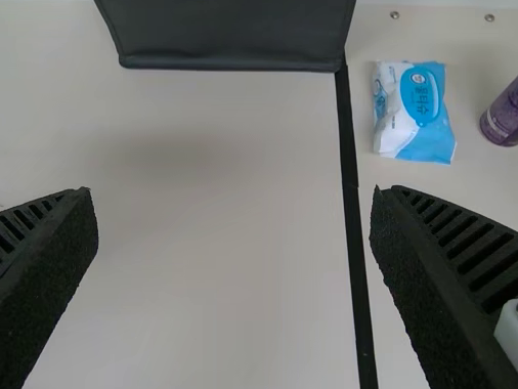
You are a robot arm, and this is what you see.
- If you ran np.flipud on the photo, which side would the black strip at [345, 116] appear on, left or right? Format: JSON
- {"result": "right"}
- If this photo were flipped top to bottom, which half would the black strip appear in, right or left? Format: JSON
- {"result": "right"}
